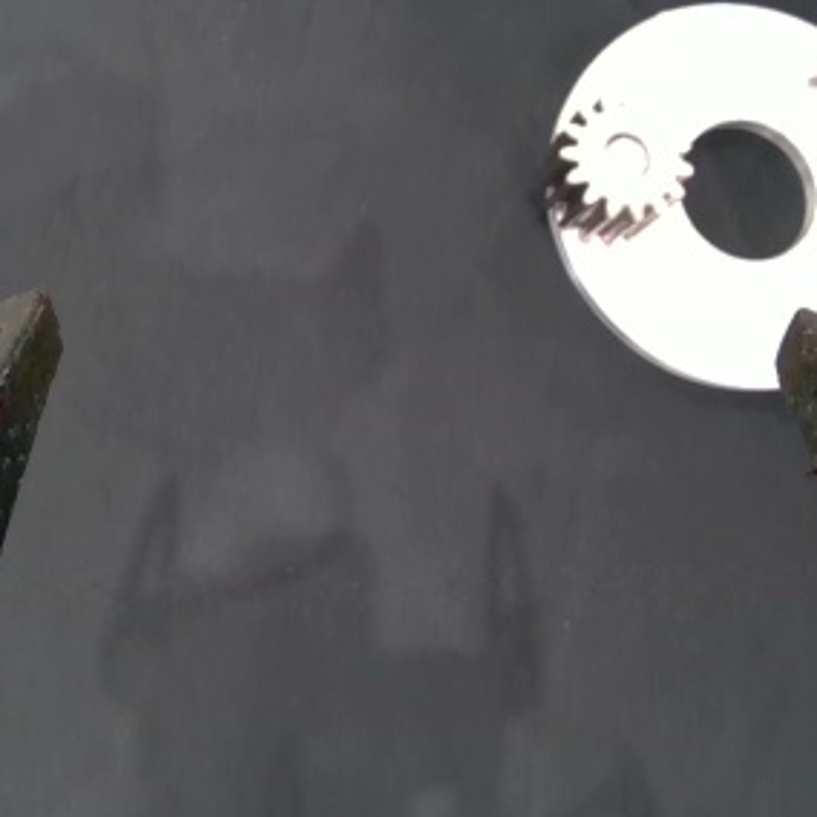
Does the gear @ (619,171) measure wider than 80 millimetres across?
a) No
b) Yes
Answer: a) No
